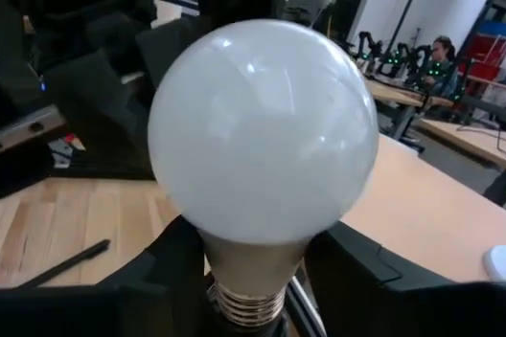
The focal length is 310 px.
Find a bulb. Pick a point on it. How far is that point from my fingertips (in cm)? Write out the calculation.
Where the fingertips would meet: pixel (263, 223), depth: about 10.9 cm
Bulb: pixel (264, 128), depth: about 6.7 cm
Ahead = object depth - fingertip depth = 6.7 - 10.9 = -4.2 cm
Right of the fingertips: about -0.4 cm
Down from the fingertips: about -2.7 cm
Total distance = sqrt(ahead^2 + right^2 + down^2) = sqrt((-4.2)^2 + (-0.4)^2 + (-2.7)^2) = 5.0 cm
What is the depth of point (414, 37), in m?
4.900
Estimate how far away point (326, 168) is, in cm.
6.9
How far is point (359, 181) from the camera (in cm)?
7.4
